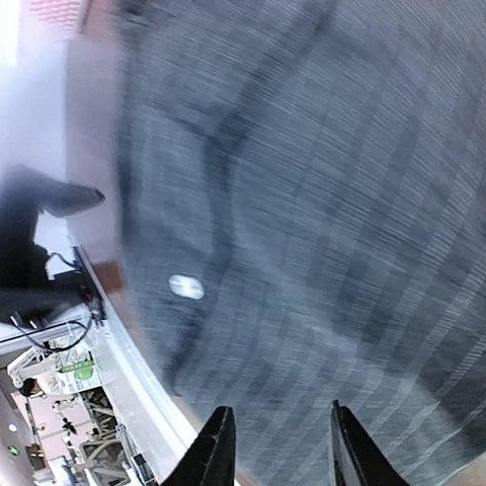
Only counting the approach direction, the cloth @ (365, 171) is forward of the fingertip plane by 1.5 inches.
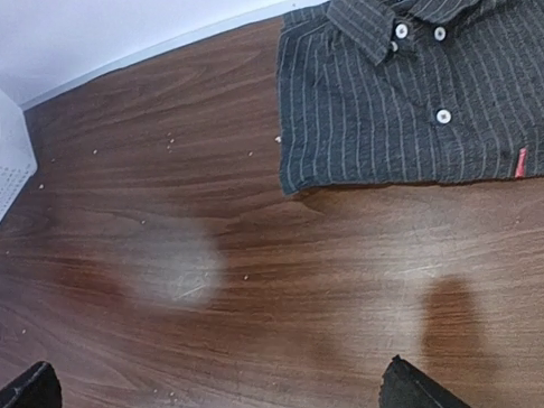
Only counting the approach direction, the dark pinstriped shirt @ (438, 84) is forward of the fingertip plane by 8.4 inches.
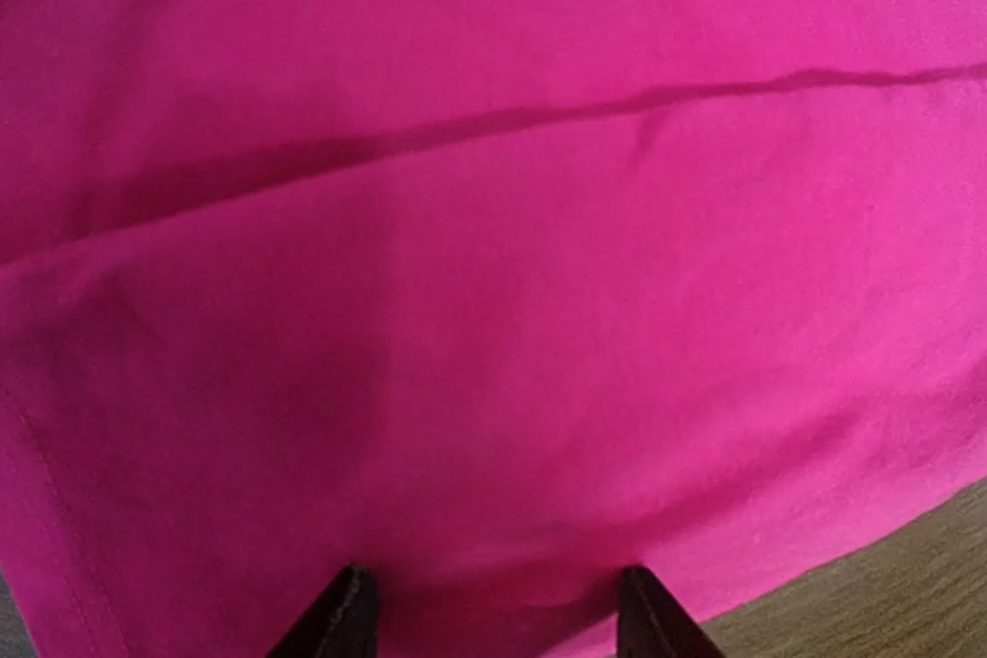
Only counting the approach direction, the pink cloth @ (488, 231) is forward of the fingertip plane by 0.6 inches.
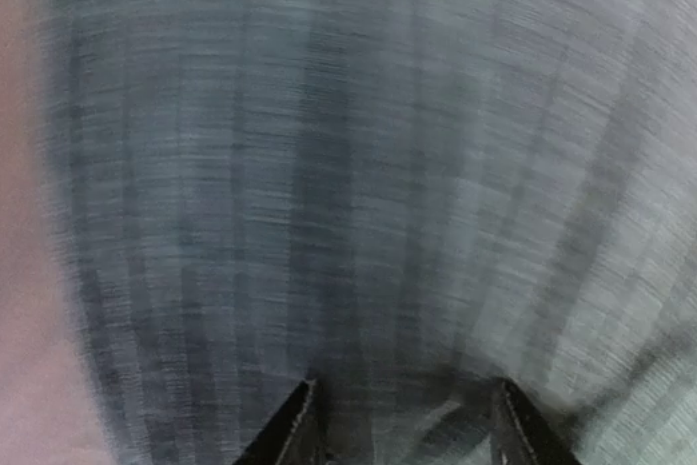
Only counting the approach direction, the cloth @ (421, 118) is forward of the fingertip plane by 0.6 inches.
